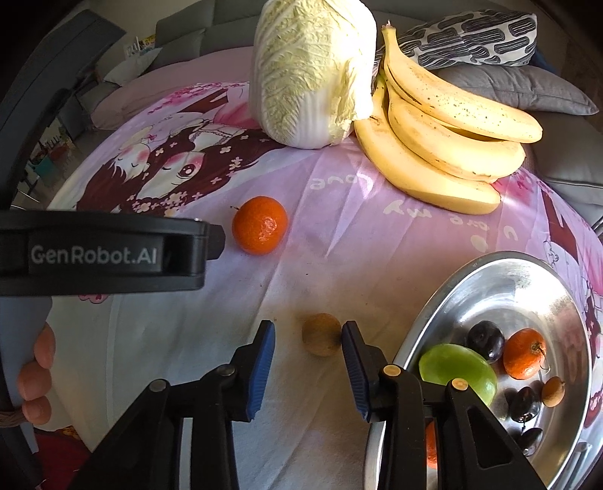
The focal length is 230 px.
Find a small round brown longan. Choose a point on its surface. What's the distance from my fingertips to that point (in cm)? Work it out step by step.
Where the fingertips would meet: pixel (307, 329), depth: about 12.9 cm
Small round brown longan: pixel (322, 335), depth: about 12.4 cm
Ahead = object depth - fingertip depth = 12.4 - 12.9 = -0.5 cm
Right of the fingertips: about 0.8 cm
Down from the fingertips: about 0.2 cm
Total distance = sqrt(ahead^2 + right^2 + down^2) = sqrt((-0.5)^2 + 0.8^2 + 0.2^2) = 1.0 cm
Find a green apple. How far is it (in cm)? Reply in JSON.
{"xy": [458, 367], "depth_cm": 9.7}
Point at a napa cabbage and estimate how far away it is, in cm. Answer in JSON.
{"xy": [312, 71], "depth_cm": 12.2}
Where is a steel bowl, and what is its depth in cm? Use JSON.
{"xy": [444, 301], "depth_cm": 11.1}
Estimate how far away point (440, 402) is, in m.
0.062
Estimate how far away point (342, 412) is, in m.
0.115
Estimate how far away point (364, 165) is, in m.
0.201
